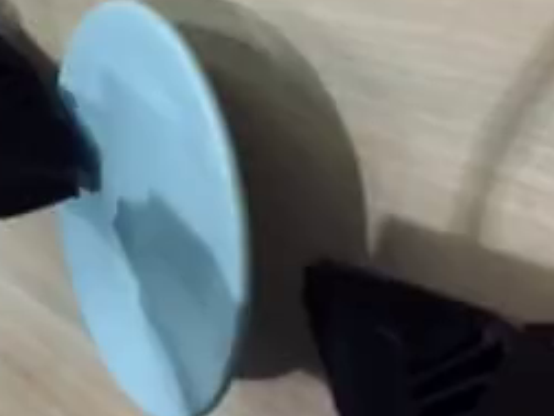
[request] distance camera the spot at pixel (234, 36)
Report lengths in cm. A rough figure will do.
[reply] roughly 21cm
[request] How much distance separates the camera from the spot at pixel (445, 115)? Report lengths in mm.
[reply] roughly 181mm
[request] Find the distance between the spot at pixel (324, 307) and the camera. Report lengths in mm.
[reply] roughly 179mm
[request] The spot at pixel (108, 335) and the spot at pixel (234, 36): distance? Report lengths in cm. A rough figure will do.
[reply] roughly 10cm
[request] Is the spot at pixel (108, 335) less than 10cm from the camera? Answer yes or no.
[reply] no
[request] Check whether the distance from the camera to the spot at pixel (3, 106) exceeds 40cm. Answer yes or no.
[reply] no
